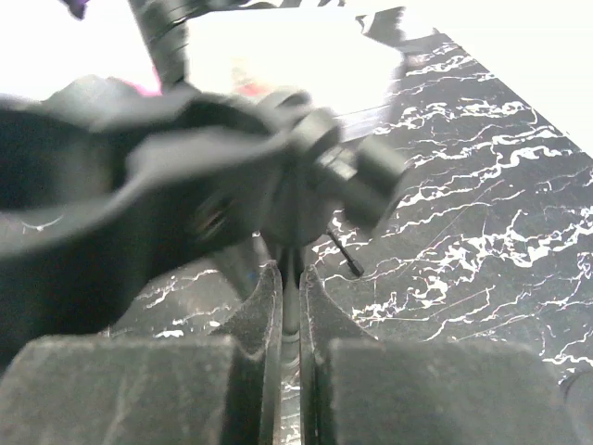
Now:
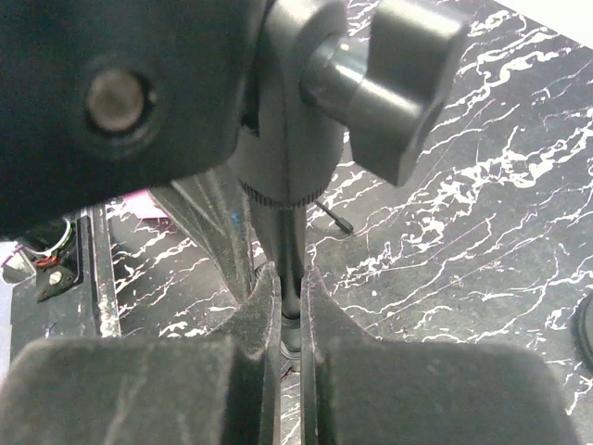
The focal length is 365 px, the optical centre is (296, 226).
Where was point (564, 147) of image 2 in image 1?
[559, 238]
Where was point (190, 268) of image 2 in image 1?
[194, 277]
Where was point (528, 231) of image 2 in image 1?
[522, 308]
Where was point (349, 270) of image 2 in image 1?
[355, 311]
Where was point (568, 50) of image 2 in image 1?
[570, 152]
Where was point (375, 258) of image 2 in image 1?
[381, 305]
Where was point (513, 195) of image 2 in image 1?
[512, 271]
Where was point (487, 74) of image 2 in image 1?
[499, 155]
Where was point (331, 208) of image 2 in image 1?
[344, 246]
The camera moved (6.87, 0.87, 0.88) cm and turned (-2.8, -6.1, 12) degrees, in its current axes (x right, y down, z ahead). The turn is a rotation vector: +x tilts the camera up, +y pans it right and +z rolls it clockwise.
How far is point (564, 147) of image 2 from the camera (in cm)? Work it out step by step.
Match in image 1: (559, 238)
Lens distortion: small
Without the rotation = (559, 238) rotated by (2.8, 6.1, -12) degrees = (618, 156)
Disparity in x = 618 − 564 = 54 px
Pixels from centre = 618 − 296 = 322 px
Depth = (focal length × move right − pixels from centre × move ahead) ÷ disparity = (365 × 6.87 − 322 × 0.88) ÷ 54 = (2507.55 − 283.36) ÷ 54 = 2224.19 ÷ 54 = 41.2 cm
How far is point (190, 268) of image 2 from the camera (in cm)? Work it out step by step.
Match in image 1: (194, 277)
Lens distortion: small
Without the rotation = (194, 277) rotated by (2.8, 6.1, -12) degrees = (246, 274)
Disparity in x = 246 − 190 = 56 px
Pixels from centre = 246 − 296 = -50 px
Depth = (focal length × move right − pixels from centre × move ahead) ÷ disparity = (365 × 6.87 − (-50) × 0.88) ÷ 56 = (2507.55 − (-44)) ÷ 56 = 2551.55 ÷ 56 = 45.6 cm
